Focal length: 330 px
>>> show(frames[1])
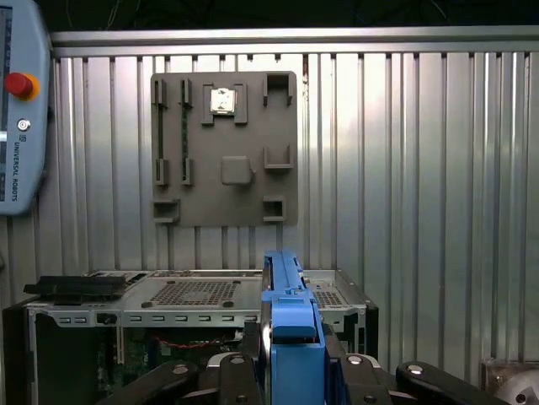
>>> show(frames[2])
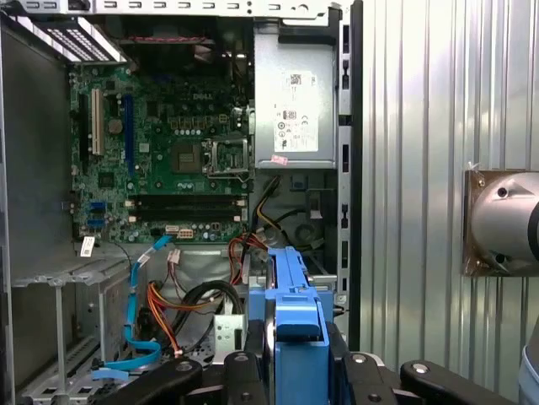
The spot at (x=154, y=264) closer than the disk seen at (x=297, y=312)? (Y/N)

N.

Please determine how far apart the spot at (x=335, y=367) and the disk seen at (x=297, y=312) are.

Between the spot at (x=335, y=367) and the disk seen at (x=297, y=312), the distance is 25 mm.

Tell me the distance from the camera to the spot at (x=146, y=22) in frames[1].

The camera sees the spot at (x=146, y=22) in frames[1] at a depth of 1291 mm.

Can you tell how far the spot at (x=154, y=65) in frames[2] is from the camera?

Seen from the camera, the spot at (x=154, y=65) in frames[2] lies at a depth of 379 mm.

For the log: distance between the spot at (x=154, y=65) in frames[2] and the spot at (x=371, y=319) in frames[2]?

The spot at (x=154, y=65) in frames[2] and the spot at (x=371, y=319) in frames[2] sit about 456 mm from each other.

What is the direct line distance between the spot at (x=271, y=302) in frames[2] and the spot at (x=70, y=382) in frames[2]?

The actual distance between the spot at (x=271, y=302) in frames[2] and the spot at (x=70, y=382) in frames[2] is close to 314 mm.

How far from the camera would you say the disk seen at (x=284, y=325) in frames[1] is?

The disk seen at (x=284, y=325) in frames[1] sits 132 mm from the camera.

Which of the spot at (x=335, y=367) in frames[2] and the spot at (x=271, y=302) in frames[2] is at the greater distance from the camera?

Ranking the spot at (x=335, y=367) in frames[2] and the spot at (x=271, y=302) in frames[2] by depth, the farther comes out as the spot at (x=271, y=302) in frames[2].

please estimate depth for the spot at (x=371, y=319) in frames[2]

The camera is separated from the spot at (x=371, y=319) in frames[2] by 502 mm.

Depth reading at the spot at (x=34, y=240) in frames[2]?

The camera is separated from the spot at (x=34, y=240) in frames[2] by 374 mm.

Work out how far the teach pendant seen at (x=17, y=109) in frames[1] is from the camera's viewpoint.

The distance from the camera to the teach pendant seen at (x=17, y=109) in frames[1] comes out to 442 mm.

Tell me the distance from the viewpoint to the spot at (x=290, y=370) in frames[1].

The estimated depth of the spot at (x=290, y=370) in frames[1] from the camera is 128 mm.

